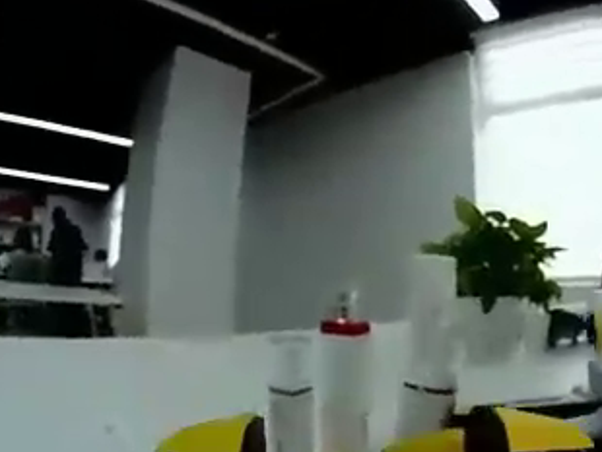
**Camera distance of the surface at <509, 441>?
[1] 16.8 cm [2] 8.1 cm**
2

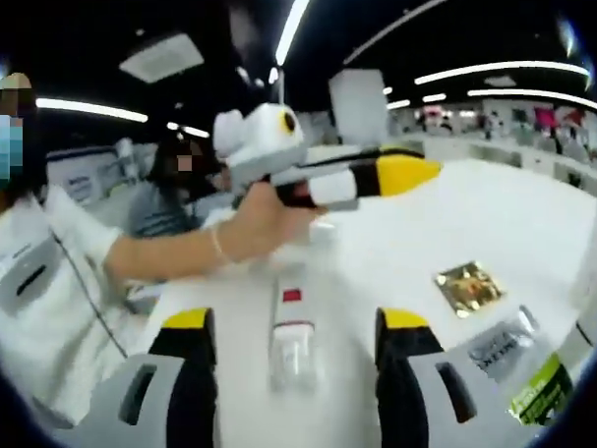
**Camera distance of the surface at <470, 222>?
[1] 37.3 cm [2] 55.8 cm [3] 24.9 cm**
3

